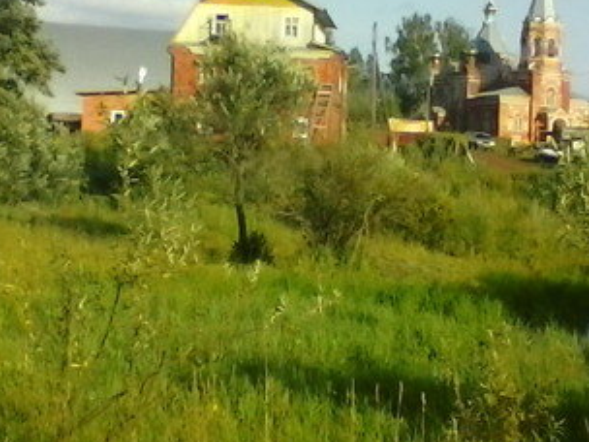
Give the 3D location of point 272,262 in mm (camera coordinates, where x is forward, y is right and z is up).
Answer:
(22650, -360, -681)

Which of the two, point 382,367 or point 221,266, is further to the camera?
point 221,266

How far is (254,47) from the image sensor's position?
83.3 ft

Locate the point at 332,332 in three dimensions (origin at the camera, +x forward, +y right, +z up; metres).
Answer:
(14.31, 0.40, -1.16)

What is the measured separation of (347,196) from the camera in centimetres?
2419

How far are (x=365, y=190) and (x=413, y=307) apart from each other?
648cm

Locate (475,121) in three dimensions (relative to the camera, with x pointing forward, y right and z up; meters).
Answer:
(78.27, 10.46, 5.75)

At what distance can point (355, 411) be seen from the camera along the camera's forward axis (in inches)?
365

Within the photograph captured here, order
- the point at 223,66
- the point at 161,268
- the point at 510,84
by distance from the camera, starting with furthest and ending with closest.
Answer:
1. the point at 510,84
2. the point at 223,66
3. the point at 161,268

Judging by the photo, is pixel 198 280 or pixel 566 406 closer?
pixel 566 406

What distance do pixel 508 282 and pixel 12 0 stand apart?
20.7 meters

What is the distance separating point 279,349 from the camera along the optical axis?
12310 mm

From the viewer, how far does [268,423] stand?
27.1ft

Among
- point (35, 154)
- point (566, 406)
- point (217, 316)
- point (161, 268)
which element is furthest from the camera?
point (35, 154)

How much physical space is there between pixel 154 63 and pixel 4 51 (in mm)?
24712

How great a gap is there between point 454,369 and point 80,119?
162 feet

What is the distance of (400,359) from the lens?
12.8 meters

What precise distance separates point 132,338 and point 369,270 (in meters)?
13.6

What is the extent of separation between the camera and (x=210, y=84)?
24946mm

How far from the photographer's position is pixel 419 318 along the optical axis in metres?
16.6

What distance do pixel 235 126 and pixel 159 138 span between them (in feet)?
9.97

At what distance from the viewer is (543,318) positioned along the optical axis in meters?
18.5

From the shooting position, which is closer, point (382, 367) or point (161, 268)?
point (161, 268)
